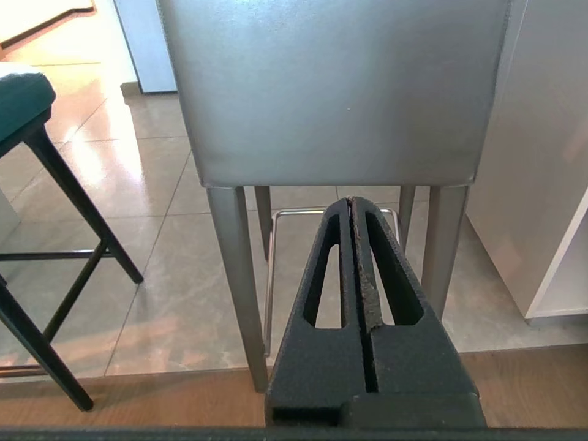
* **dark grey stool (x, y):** (335, 91)
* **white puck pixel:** Not in frame.
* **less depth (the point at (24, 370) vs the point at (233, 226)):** The point at (233, 226).
